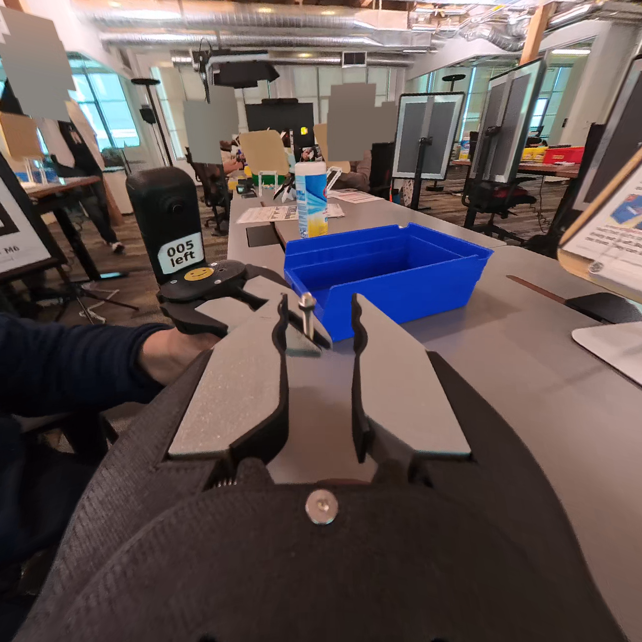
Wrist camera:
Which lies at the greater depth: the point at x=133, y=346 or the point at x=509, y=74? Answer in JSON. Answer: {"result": "point at x=509, y=74"}
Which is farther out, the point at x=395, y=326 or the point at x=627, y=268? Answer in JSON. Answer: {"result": "point at x=627, y=268"}
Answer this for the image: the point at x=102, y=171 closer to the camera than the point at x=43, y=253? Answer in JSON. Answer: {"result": false}
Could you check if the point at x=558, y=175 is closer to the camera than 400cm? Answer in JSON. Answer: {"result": true}
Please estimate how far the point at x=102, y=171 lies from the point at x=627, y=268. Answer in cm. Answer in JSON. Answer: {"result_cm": 399.5}
